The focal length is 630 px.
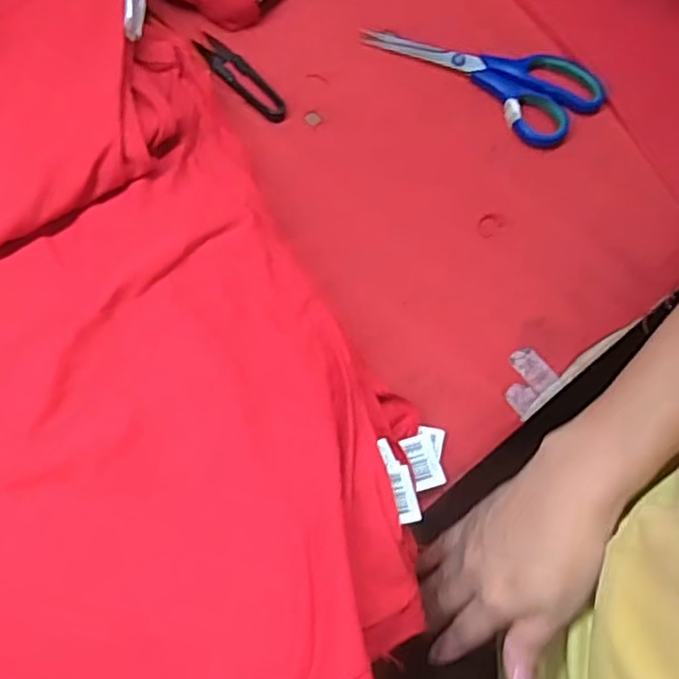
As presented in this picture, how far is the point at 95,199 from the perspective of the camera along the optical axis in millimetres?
410

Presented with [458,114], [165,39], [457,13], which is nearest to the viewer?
[165,39]

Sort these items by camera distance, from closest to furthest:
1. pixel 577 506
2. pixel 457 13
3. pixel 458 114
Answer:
pixel 577 506
pixel 458 114
pixel 457 13

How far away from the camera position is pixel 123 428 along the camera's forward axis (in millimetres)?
369

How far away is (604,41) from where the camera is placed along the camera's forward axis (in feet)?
1.850

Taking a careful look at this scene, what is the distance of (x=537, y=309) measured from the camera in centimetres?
45.9

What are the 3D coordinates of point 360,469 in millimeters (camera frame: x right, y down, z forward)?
(10, 76, 364)

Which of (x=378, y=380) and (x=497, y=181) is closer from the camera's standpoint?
(x=378, y=380)

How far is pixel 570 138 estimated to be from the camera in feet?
1.681

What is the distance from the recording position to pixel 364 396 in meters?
0.397

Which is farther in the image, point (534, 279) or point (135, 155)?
point (534, 279)

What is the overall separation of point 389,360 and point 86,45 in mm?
298

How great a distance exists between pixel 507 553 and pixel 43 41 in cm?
45.1

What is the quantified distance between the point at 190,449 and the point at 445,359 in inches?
7.12

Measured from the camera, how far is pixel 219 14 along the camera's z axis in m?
0.497

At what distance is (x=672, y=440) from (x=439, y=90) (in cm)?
30.7

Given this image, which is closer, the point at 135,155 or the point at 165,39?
the point at 135,155

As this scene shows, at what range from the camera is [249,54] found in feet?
1.619

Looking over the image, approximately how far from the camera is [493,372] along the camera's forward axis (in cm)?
43.9

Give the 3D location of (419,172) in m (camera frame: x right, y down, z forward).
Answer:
(0.055, -0.122, 0.486)

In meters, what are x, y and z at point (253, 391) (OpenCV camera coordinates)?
(-0.055, 0.033, 0.380)

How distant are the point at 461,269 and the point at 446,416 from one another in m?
0.109

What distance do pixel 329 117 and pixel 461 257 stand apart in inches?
5.84
